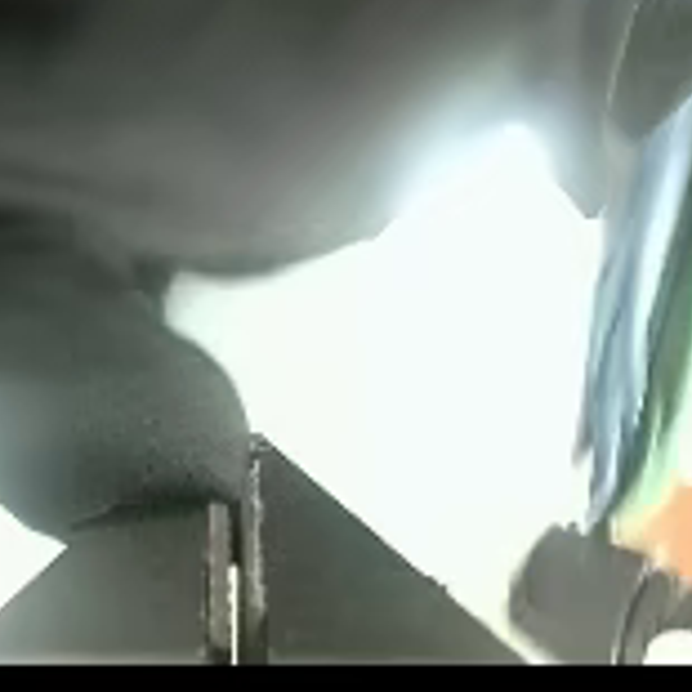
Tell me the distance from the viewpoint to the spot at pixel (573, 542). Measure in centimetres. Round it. I'd say 74 centimetres.
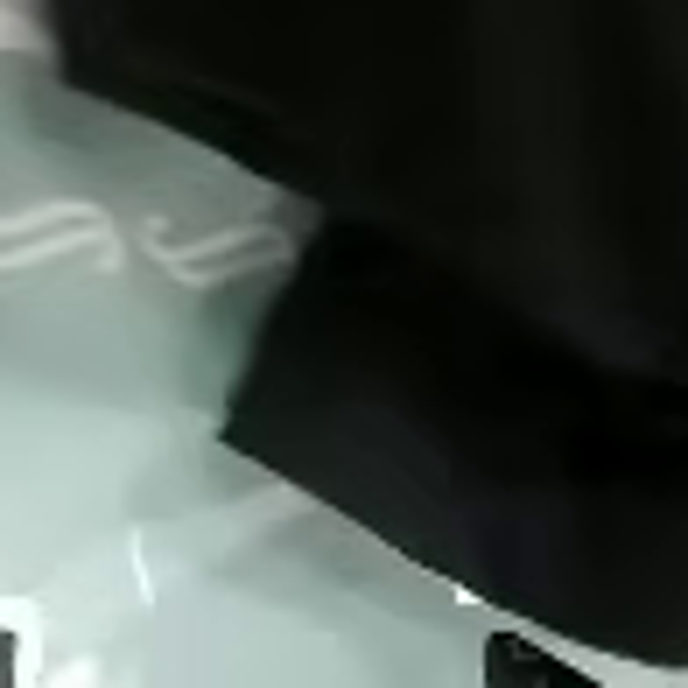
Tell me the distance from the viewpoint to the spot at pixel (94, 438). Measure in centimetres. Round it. I'd say 21 centimetres.
